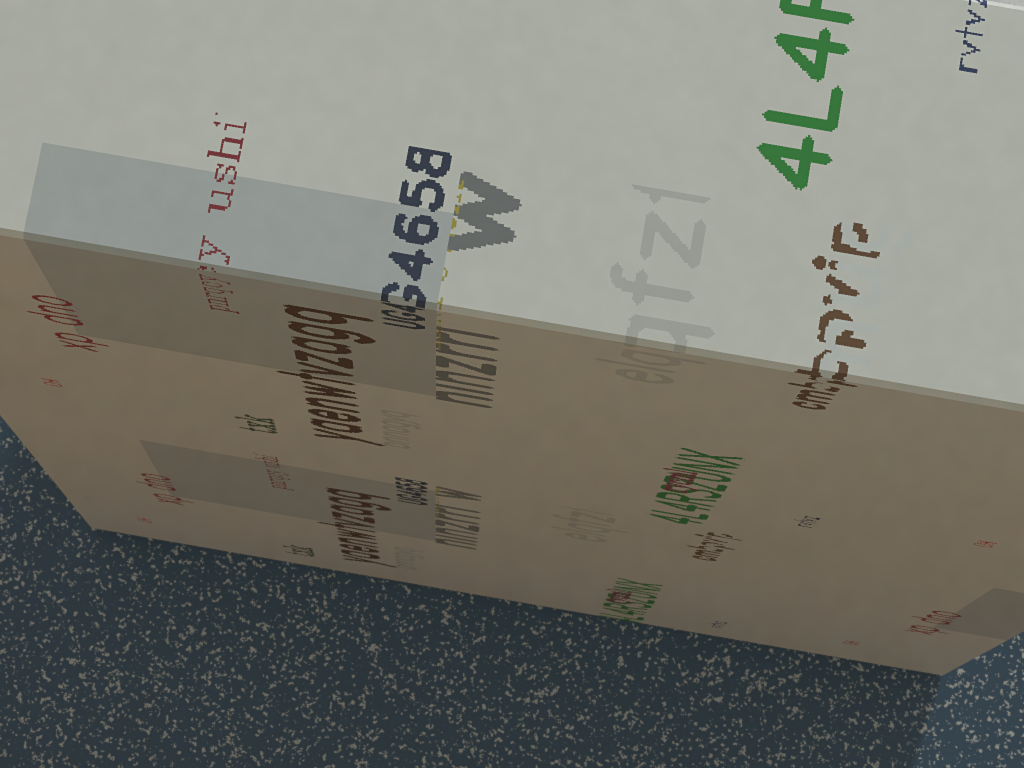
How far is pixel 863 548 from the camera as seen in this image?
50.0 centimetres

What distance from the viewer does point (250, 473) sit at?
53.6cm

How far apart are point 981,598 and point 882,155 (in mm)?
174

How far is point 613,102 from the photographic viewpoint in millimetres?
378

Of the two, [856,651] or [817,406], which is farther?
[856,651]

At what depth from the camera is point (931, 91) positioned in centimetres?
37.9

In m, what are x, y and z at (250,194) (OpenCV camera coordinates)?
(-0.034, -0.024, 0.374)

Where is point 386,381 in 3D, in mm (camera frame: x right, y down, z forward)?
(-18, 0, 425)

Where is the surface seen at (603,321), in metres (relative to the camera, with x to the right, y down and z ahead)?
(0.012, -0.008, 0.372)

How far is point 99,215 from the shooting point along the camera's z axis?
1.223 feet

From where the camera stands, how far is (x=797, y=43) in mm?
380

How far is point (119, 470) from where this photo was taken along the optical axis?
560 millimetres

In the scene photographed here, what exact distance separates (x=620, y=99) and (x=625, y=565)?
20.5 centimetres

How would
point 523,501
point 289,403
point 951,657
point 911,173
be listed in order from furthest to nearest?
point 951,657, point 523,501, point 289,403, point 911,173

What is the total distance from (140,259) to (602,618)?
299 mm

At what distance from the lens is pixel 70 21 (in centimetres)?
37.8

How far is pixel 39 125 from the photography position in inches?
14.76

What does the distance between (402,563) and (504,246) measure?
25.8 centimetres

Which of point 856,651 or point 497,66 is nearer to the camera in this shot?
point 497,66

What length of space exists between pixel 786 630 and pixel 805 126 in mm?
262

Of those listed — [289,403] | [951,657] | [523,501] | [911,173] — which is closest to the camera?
[911,173]

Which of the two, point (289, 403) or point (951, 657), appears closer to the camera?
point (289, 403)

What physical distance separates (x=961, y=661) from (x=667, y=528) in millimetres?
134
